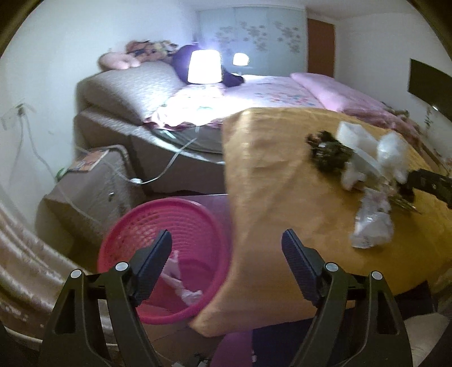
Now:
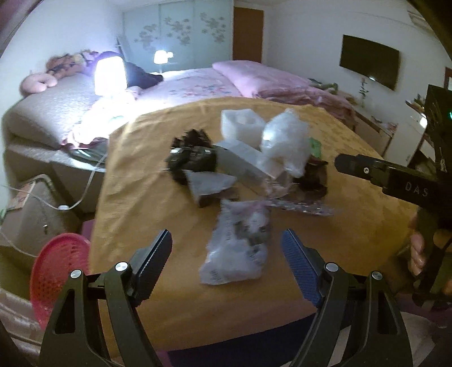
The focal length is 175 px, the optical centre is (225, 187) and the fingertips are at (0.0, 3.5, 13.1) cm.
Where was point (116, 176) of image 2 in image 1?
[258, 154]
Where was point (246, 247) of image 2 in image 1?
[388, 221]
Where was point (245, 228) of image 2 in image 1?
[380, 209]
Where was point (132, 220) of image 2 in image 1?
[289, 192]
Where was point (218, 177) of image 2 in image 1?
[355, 172]
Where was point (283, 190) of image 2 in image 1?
[393, 191]
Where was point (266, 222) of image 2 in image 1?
[389, 208]
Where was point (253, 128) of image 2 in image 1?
[369, 141]
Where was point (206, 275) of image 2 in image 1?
[360, 239]
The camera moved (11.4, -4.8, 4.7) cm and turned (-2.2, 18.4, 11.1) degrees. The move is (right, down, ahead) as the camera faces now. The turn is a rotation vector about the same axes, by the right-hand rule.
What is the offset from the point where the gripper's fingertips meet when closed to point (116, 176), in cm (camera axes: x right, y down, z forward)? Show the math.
Match in image 1: (258, 154)
Lens distortion: too large to triangulate
Depth ≈ 22.4 cm
Right of the camera ≈ -16.4 cm
Down from the camera ≈ -1.6 cm
Offset = (right, down, depth) − fingertips = (-16.4, -1.6, 22.4) − (0.0, 3.5, 13.1) = (-16.4, -5.1, 9.3) cm
Between the fingers? no
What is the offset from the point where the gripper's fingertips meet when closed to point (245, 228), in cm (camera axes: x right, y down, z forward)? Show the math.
Match in image 1: (380, 209)
Lens distortion: too large to triangulate
Depth ≈ 14.8 cm
Right of the camera = (x − centre x) × depth / focal length = (245 − 225) × 14.8 / 175 = 1.7 cm
Down from the camera = (y − centre y) × depth / focal length = (228 − 187) × 14.8 / 175 = 3.5 cm
Offset = (right, down, depth) − fingertips = (1.7, 3.5, 14.8) − (0.0, 3.5, 13.1) = (1.7, 0.0, 1.7) cm
Between the fingers? no
